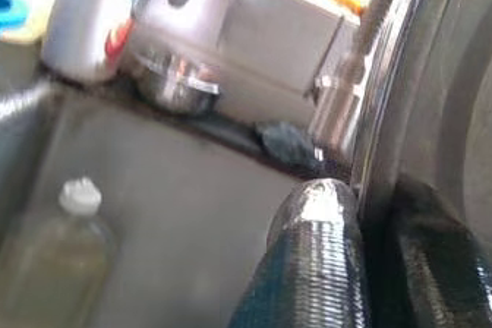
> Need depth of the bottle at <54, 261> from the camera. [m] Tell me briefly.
Roughly 0.451 meters.
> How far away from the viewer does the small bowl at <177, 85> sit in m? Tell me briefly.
Close to 0.489 meters.
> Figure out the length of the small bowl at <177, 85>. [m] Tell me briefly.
It comes to about 0.076 meters.
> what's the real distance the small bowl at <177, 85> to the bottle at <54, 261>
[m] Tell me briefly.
approx 0.170 meters
